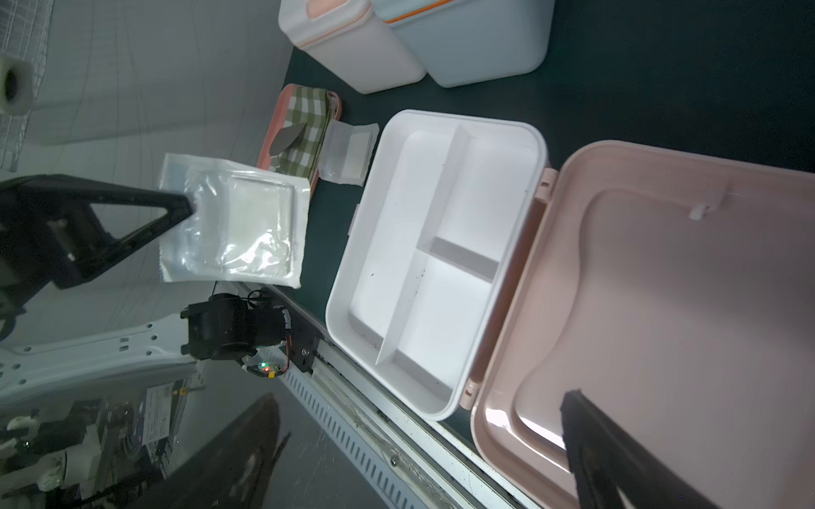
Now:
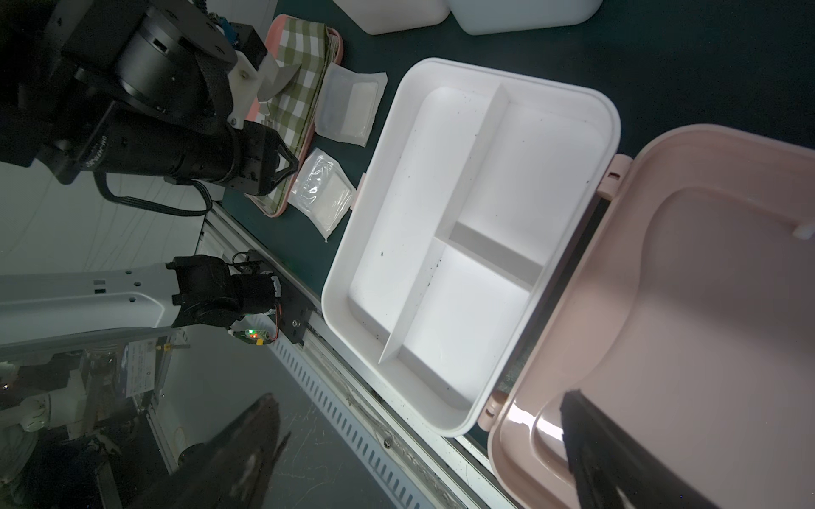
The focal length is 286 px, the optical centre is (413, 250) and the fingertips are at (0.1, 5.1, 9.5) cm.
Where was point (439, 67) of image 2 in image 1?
[412, 116]
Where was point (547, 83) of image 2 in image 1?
[491, 121]
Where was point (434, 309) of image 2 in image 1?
[421, 314]
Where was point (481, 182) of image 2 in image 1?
[451, 202]
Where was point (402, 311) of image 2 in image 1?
[392, 317]
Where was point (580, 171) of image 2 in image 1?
[520, 184]
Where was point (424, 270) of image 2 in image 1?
[409, 279]
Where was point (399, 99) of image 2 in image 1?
[382, 144]
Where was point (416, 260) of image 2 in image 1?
[403, 271]
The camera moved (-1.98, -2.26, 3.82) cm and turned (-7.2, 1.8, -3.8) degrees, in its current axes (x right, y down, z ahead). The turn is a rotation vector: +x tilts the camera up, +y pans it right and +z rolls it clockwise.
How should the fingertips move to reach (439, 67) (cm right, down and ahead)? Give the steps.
Same point in image 1: (412, 116)
Lens distortion: small
With the camera's turn undone = (412, 116) rotated by (7.2, -1.8, 3.8) degrees = (413, 69)
Disparity in x = 413 − 439 = -26 px
Pixels from centre = 413 − 413 = 0 px
Depth = (focal length × move right − pixels from centre × move ahead) / disparity = (286 × (-1.98) − 0 × 3.82) / (-26) = (-566.28 − 0) / (-26) = -566.28 / (-26) = 21.8 cm
Right of the camera ≈ 1.9 cm
Down from the camera ≈ -13.0 cm
Offset = (right, down, depth) − fingertips = (1.9, -13.0, 21.8) − (0.1, 5.1, 9.5) = (1.8, -18.1, 12.3) cm
Would the fingertips close on that exact spot? no
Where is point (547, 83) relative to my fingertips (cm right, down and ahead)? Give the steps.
Same point in image 1: (491, 121)
Lens distortion: small
With the camera's turn undone = (491, 121) rotated by (7.2, -1.8, 3.8) degrees = (496, 82)
Disparity in x = 496 − 547 = -51 px
Pixels from centre = 496 − 413 = 83 px
Depth = (focal length × move right − pixels from centre × move ahead) / disparity = (286 × (-1.98) − 83 × 3.82) / (-51) = (-566.28 − 317.06) / (-51) = -883.34 / (-51) = 17.3 cm
Right of the camera ≈ 8.1 cm
Down from the camera ≈ -9.4 cm
Offset = (right, down, depth) − fingertips = (8.1, -9.4, 17.3) − (0.1, 5.1, 9.5) = (8.0, -14.5, 7.8) cm
Would the fingertips close on that exact spot? no
